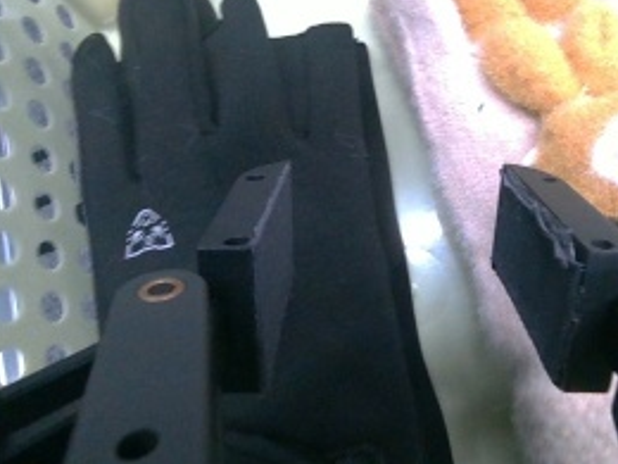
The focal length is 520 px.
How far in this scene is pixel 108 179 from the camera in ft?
0.52

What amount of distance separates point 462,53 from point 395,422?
0.10 m

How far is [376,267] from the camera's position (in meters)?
0.13

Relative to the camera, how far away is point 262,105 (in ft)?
0.48

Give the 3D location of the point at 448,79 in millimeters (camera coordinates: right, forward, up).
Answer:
(38, 136, 41)

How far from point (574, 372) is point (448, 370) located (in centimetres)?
7.6

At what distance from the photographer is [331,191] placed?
0.455 feet

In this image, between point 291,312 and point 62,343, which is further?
point 62,343

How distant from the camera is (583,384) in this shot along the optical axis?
0.08 m

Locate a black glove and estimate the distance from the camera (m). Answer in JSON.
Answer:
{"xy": [181, 113], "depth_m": 0.155}

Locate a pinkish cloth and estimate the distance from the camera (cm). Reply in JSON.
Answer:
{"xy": [431, 86], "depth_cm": 14.0}

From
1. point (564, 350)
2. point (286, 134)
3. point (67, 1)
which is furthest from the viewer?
point (67, 1)

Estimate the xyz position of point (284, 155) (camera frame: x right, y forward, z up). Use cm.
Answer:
(-0.6, 14.4, 2.1)

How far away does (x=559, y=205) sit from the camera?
8.2cm

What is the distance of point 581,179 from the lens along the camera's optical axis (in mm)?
102

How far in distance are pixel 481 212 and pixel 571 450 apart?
5.7 cm

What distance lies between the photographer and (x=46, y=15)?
18.0cm

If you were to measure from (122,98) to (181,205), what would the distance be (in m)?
0.04

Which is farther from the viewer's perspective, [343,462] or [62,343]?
[62,343]
